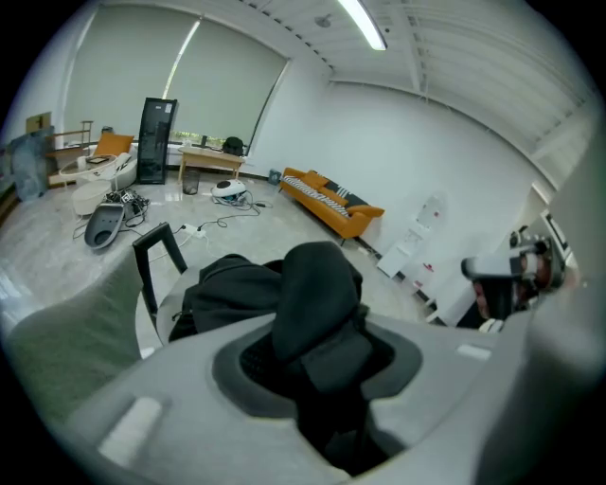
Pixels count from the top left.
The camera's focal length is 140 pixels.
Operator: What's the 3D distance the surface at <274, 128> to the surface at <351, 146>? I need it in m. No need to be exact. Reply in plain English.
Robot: About 1.5 metres, straight-line.
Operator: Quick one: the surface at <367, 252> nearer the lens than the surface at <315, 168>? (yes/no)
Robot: Yes
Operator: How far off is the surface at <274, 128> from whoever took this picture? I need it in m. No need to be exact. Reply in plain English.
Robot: 2.3 metres.
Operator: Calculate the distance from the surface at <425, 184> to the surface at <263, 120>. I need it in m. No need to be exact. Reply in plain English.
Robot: 2.9 metres
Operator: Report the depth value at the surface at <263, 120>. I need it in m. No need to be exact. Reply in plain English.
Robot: Roughly 2.1 metres.
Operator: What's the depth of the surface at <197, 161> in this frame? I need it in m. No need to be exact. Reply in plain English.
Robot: It's roughly 1.4 metres from the lens.
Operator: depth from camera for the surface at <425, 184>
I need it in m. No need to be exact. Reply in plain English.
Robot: I'd say 1.6 metres.
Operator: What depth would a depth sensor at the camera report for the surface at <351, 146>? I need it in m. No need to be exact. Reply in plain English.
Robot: Close to 2.2 metres.
